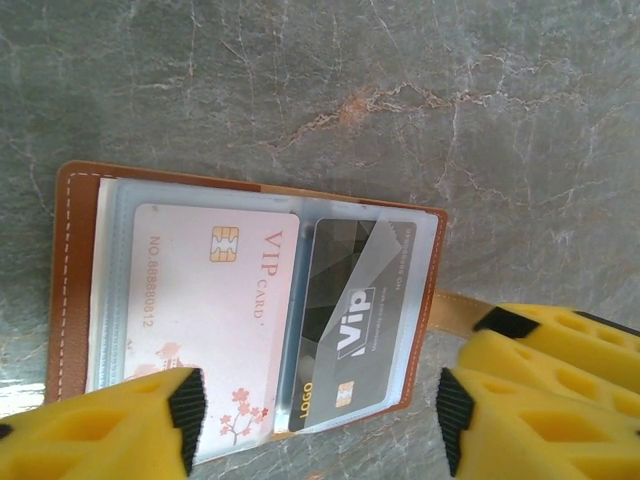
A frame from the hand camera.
Someone named the side of the black card seen at (345,355) that the pinkish-white card seen at (212,269) is on and got it wrong. Which side did they name, left or right? -> right
Does nudging the black card seen at (345,355) toward the right edge of the picture mean closing in on the pinkish-white card seen at (212,269) sideways? -> no
